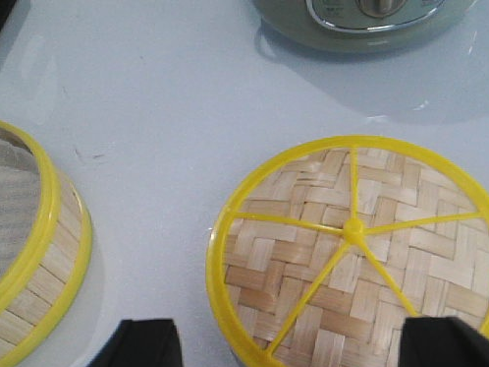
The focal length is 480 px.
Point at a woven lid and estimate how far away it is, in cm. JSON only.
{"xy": [353, 235], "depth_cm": 33.4}
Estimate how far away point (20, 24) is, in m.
0.585
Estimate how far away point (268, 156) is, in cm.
43.5
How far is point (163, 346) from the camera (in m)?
0.100
